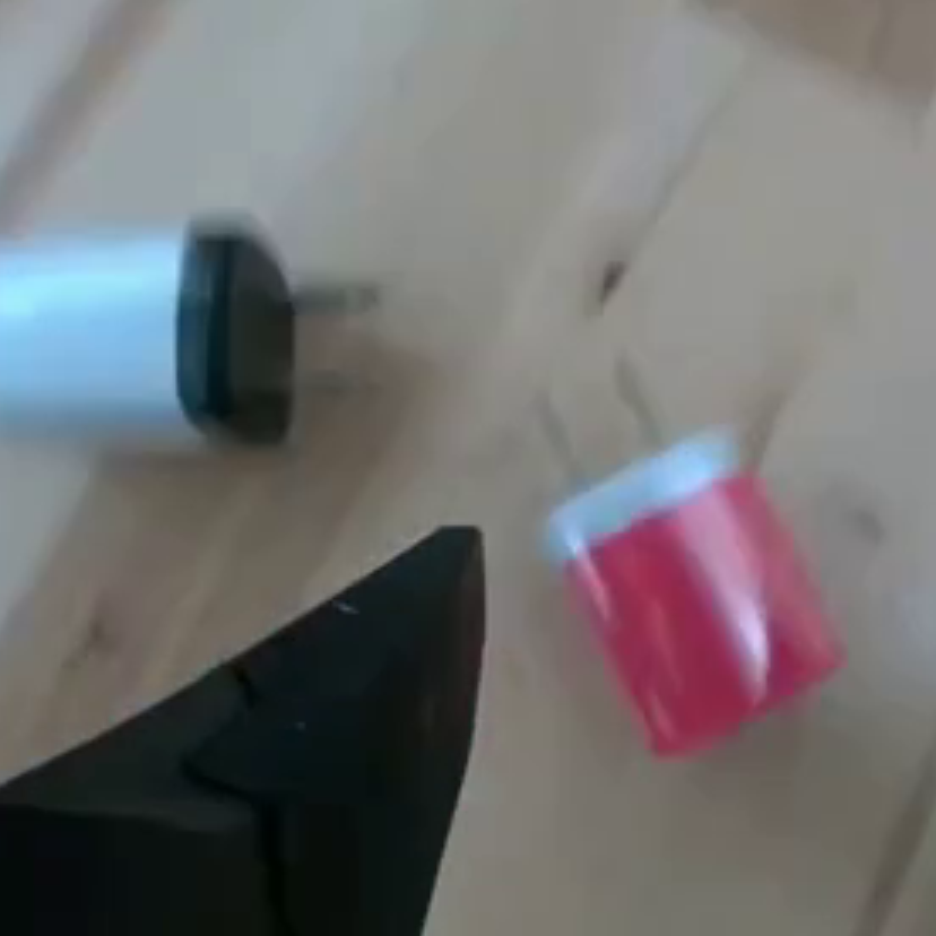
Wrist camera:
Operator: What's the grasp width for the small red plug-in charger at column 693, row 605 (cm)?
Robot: approximately 2.7 cm
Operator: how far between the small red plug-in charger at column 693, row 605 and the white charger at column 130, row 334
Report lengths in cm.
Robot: approximately 8.2 cm
